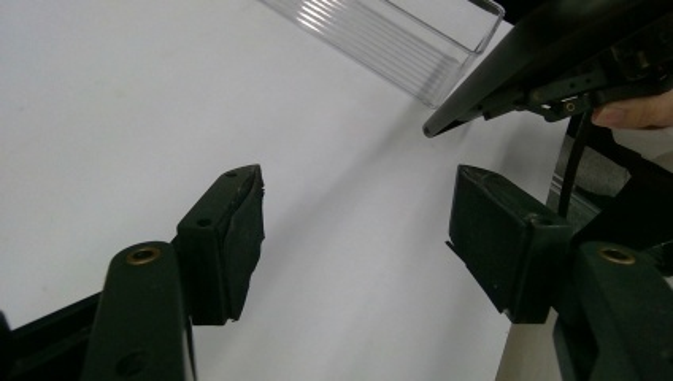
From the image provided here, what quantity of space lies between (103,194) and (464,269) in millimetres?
269

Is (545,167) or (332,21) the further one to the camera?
(332,21)

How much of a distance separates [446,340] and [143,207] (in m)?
0.230

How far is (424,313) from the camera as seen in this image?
0.246 meters

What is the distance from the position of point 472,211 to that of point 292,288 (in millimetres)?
167

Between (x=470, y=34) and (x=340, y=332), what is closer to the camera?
(x=340, y=332)

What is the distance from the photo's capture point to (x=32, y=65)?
0.265m

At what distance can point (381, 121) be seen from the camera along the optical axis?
329mm

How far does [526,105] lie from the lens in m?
0.220

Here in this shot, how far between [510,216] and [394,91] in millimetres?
299

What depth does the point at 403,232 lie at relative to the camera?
275mm

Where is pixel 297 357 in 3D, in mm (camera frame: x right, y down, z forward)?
(-23, 104, 212)

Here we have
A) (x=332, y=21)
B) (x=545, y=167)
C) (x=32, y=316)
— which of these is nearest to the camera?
(x=32, y=316)

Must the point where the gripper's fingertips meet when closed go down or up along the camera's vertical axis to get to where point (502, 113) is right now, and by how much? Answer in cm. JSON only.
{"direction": "up", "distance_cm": 5.7}

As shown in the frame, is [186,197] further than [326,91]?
No

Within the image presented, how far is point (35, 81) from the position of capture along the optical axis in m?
0.259

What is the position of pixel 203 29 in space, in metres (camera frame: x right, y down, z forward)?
(-0.126, -0.155, 0.330)

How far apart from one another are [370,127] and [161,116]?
0.178 m

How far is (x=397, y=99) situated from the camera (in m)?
0.349

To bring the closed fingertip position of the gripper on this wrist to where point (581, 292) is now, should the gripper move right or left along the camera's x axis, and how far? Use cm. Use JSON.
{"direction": "right", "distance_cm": 3.5}

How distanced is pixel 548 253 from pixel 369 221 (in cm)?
20.2

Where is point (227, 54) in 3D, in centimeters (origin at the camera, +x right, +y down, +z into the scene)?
(-10.0, -12.7, 32.1)

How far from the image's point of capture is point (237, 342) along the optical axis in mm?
208

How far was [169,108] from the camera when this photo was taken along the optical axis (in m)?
0.277

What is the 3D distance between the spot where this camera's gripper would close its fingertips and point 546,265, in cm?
5.4

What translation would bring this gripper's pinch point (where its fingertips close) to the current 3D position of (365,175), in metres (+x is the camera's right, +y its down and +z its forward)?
(0.016, -0.019, 0.180)

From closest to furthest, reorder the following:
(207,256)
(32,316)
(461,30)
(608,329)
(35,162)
(608,329)
(207,256)
(32,316)
(35,162)
(461,30)
